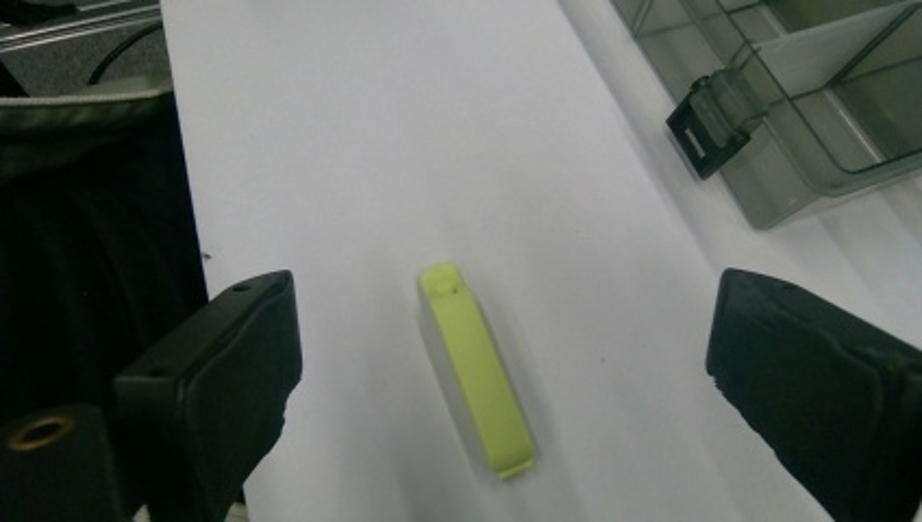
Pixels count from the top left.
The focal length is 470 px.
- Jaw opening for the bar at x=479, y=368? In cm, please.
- about 1.4 centimetres
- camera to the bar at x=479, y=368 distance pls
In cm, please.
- about 14.2 centimetres
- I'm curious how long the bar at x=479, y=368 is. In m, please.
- about 0.066 metres
